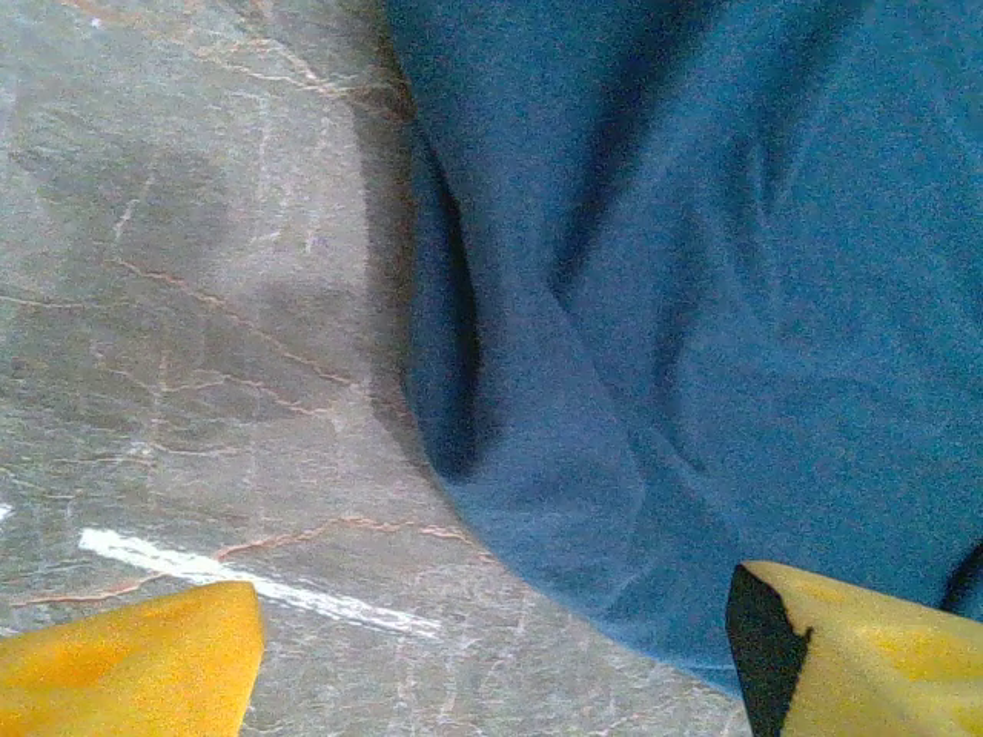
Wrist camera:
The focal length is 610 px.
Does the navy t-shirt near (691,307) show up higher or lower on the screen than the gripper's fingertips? Higher.
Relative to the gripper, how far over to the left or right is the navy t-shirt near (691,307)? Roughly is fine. 7 centimeters to the right.
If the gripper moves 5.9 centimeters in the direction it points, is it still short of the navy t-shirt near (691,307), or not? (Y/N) Y
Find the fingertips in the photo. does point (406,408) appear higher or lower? Higher.
